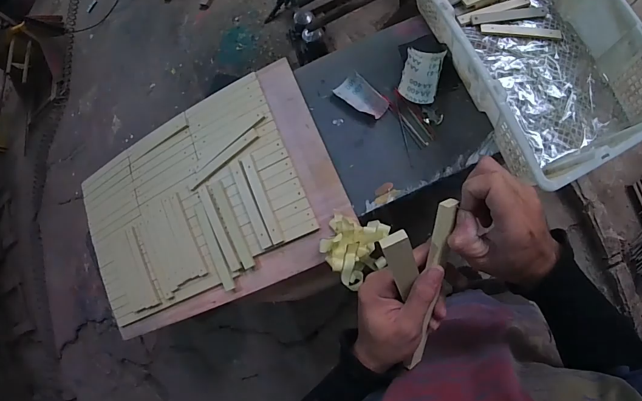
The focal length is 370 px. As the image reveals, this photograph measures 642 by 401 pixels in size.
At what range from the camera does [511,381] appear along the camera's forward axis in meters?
0.259

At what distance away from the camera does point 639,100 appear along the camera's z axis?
49.4 centimetres

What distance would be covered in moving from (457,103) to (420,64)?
0.103 m

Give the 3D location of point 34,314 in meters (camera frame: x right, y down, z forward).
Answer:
(-2.271, 0.937, 2.187)

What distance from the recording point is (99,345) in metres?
1.884

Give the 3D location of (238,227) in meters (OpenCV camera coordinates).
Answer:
(-0.156, 0.052, 0.691)

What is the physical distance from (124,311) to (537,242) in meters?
0.820

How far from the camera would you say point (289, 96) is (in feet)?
2.349

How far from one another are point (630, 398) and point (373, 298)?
0.232 metres

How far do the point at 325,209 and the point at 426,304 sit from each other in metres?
0.398

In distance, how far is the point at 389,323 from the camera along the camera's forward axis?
0.948ft

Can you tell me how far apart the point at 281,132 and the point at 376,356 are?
497mm

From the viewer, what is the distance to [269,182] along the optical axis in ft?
2.263

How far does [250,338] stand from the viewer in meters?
1.607

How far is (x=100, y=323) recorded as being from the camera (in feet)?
6.130

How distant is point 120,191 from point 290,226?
43.9 cm

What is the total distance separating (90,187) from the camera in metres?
0.823

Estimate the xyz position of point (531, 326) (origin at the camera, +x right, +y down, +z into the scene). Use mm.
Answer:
(282, 179, 431)
